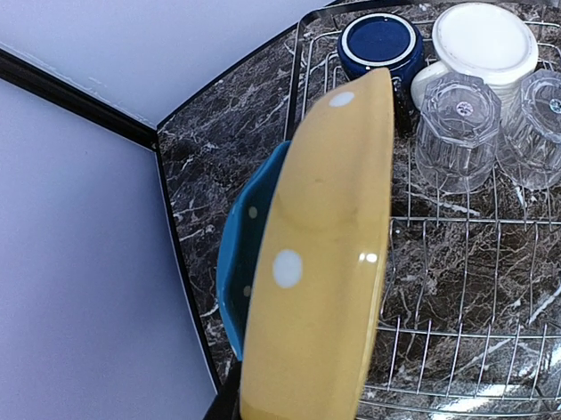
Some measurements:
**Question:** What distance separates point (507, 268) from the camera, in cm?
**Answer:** The camera is separated from point (507, 268) by 24.6 centimeters.

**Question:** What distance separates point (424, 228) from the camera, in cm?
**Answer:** The camera is separated from point (424, 228) by 29.5 centimeters.

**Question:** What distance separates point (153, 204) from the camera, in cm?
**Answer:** The camera is separated from point (153, 204) by 51.1 centimeters.

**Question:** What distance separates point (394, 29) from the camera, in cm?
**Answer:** The camera is separated from point (394, 29) by 23.6 centimeters.

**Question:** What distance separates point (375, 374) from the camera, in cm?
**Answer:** The camera is separated from point (375, 374) by 28.1 centimeters.

